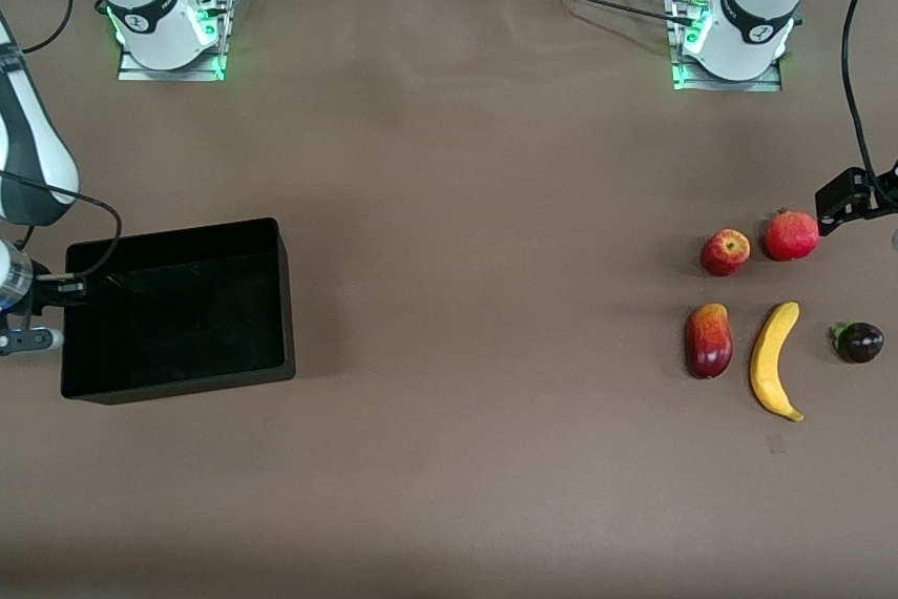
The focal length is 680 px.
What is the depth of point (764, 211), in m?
1.166
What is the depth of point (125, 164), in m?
1.205
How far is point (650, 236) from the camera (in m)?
1.160
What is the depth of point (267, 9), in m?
1.310
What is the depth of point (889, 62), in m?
1.270
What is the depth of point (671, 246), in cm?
115.2
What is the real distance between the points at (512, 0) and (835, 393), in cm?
88.5
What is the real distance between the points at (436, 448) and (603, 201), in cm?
50.9
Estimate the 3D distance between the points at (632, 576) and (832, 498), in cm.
32.4
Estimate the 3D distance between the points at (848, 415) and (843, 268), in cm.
24.8
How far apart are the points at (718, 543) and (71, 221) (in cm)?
115.8
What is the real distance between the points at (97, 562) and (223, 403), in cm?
28.3
